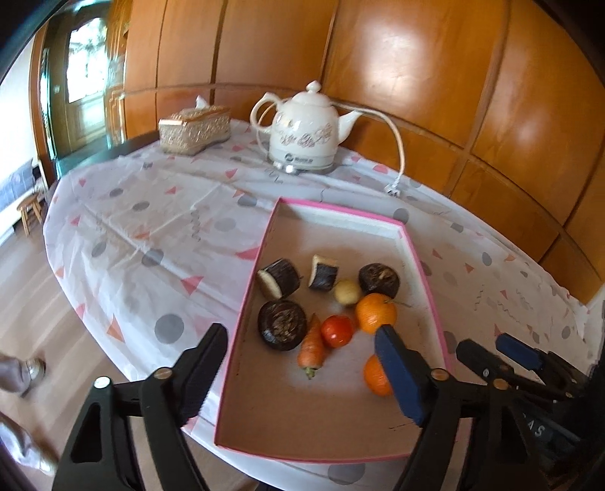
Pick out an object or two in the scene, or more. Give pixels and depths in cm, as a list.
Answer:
- pink-rimmed tray (340,212): 32.1 cm
- tomato (337,331): 18.5 cm
- carrot (312,348): 17.6 cm
- small yellow fruit (347,292): 22.2 cm
- gold tissue box (195,130): 43.9 cm
- white electric kettle (304,132): 39.4 cm

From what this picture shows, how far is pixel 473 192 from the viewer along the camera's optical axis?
43.5 cm

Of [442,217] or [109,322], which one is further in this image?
[442,217]

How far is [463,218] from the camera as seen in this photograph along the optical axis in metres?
0.442

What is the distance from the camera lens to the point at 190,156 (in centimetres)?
47.1

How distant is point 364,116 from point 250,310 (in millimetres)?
510

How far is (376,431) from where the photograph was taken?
14.6 centimetres

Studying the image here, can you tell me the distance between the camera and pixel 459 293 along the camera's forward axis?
0.288 metres

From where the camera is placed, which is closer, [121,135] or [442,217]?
[442,217]

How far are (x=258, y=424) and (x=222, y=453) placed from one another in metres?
0.050

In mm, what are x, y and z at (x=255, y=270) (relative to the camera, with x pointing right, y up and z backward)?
(-43, -7, -216)

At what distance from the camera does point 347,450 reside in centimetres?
13.3

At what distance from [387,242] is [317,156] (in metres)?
0.233

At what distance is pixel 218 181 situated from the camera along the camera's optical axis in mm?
381

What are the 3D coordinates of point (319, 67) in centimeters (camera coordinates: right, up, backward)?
(4.6, 48.6, -42.4)

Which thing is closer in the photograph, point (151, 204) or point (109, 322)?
point (109, 322)

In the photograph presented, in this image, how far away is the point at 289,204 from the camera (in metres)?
0.318

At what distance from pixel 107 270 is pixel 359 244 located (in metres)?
0.332
